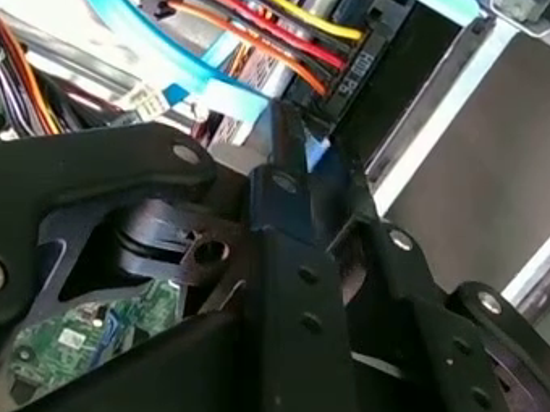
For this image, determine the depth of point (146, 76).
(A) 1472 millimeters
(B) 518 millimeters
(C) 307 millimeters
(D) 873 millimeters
C
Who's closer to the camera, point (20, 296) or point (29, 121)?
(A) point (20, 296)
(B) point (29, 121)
A
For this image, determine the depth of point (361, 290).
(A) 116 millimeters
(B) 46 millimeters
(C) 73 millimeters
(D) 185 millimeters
A
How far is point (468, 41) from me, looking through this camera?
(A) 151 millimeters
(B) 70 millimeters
A
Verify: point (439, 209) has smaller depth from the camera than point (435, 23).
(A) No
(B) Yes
A
